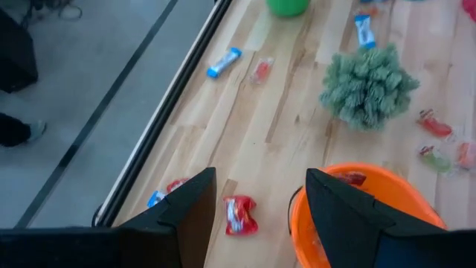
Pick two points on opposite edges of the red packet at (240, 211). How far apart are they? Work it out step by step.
True size ~ 6.6 cm
Opposite edges: (240, 195), (241, 234)
Size in pixels = sqrt((241 - 240)**2 + (234 - 195)**2) = 39 px
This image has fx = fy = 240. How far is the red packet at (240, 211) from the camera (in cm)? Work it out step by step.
Distance from the camera = focal length * true size / size in pixels = 240 * 6.6 / 39 = 40.6 cm
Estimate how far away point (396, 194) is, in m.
0.311
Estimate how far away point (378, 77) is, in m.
0.360
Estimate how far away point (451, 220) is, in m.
0.384
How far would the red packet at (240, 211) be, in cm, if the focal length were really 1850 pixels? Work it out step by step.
Distance from the camera = focal length * true size / size in pixels = 1850 * 6.6 / 39 = 313.1 cm
